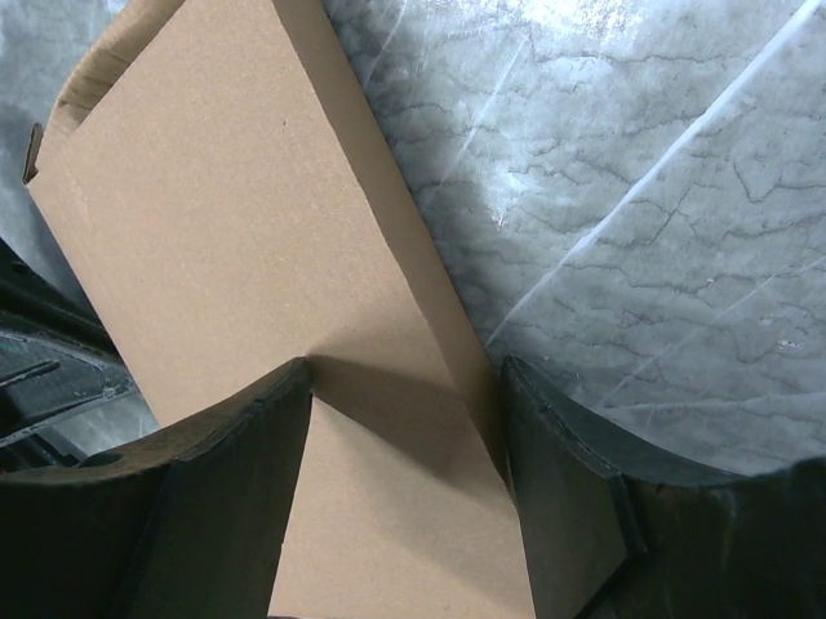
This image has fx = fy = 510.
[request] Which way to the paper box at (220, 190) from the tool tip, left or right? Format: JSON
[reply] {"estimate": "left"}
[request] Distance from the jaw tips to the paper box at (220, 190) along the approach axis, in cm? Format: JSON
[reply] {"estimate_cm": 3.3}
